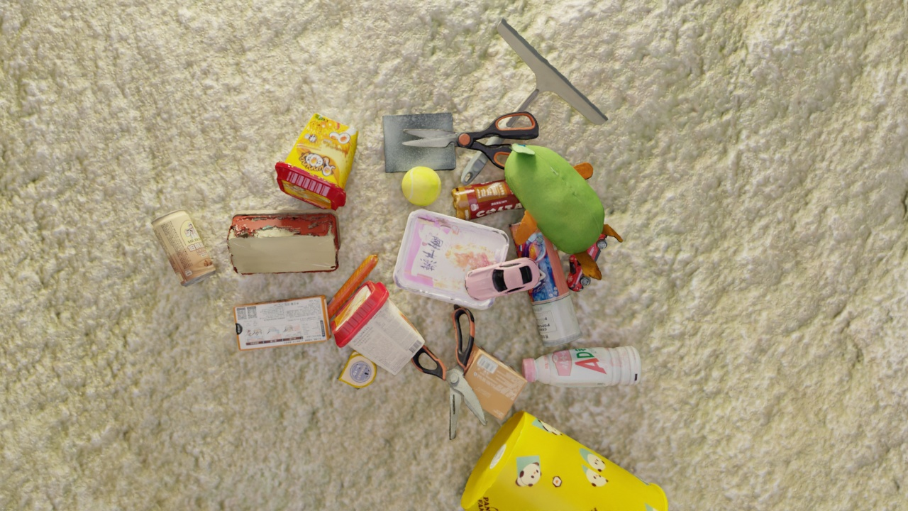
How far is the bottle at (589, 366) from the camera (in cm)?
111.3
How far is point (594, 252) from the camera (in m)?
1.092
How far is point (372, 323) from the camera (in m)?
1.005
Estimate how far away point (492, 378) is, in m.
1.046
